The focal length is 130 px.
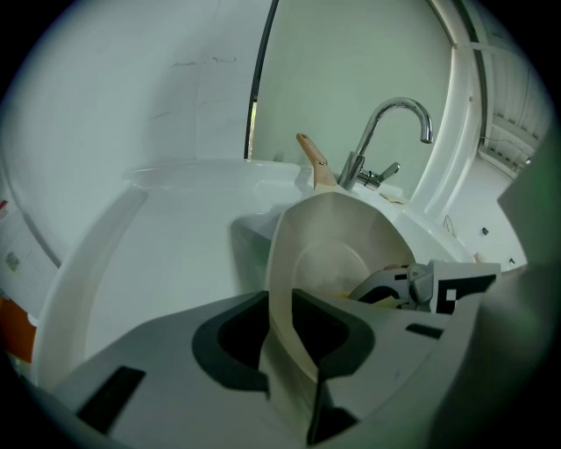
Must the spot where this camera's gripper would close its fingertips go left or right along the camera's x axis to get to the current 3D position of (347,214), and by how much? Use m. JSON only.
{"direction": "right", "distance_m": 0.131}

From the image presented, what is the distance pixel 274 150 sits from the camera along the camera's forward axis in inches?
16.15

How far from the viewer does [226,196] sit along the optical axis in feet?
0.761

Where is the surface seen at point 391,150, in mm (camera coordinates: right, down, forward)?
(595, -400, 536)

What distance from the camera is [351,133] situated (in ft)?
1.414

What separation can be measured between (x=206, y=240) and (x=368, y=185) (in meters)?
0.367

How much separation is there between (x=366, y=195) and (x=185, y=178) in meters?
0.490

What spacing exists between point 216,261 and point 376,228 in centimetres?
30.9

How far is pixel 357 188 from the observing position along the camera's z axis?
1.246ft

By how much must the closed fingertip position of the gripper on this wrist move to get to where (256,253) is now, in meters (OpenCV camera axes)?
(-0.046, -0.008, 0.091)

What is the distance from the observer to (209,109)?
7.03 inches

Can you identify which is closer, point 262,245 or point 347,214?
point 262,245

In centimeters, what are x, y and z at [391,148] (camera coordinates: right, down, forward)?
(59.0, -40.6, 52.8)

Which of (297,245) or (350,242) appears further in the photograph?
(350,242)

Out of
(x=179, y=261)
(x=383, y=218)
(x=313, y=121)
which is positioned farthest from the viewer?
(x=313, y=121)

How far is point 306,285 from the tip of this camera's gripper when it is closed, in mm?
119

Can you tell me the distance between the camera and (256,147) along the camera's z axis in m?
0.390

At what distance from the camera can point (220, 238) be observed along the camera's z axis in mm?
164

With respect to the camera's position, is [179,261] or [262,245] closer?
[179,261]

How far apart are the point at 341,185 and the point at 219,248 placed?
0.319 m

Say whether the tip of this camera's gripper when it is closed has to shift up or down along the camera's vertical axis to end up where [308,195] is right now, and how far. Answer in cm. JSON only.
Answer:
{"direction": "up", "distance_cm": 9.9}

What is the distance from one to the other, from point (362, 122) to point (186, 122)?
59.9 cm

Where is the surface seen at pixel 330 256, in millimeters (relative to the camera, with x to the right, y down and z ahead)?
(102, 66, 261)

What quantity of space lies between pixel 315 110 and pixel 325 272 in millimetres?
487

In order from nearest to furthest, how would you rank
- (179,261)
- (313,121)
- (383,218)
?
(179,261)
(383,218)
(313,121)

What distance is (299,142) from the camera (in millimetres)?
310

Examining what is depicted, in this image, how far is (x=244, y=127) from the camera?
0.220m
